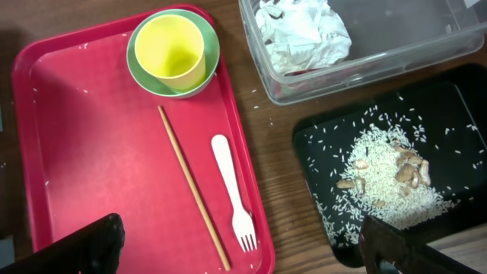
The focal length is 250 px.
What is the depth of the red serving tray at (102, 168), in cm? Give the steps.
Physical size ≈ 30.1 cm
Edge pixels: (23, 165), (244, 137)
Size in pixels = √((244 − 23)² + (165 − 137)²) = 223 px
Distance from the camera = focal length × physical size ÷ size in pixels = 250 × 30.1 ÷ 223 = 33.7 cm
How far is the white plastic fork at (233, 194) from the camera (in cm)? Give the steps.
Physical size ≈ 15.7 cm
Edge pixels: (218, 135), (249, 250)
Size in pixels = √((249 − 218)² + (250 − 135)²) = 119 px
Distance from the camera = focal length × physical size ÷ size in pixels = 250 × 15.7 ÷ 119 = 33.0 cm
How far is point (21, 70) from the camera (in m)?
0.354
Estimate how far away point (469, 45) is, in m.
0.344
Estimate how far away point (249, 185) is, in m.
0.326
